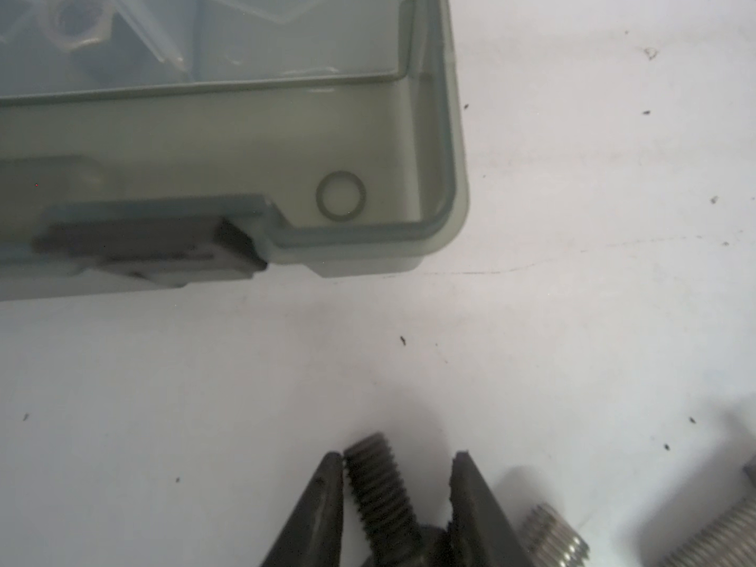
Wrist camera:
The black screw at <377, 484> has a depth from the camera of 3.7in.
The real width of the black screw at <377, 484> is roughly 0.5in.
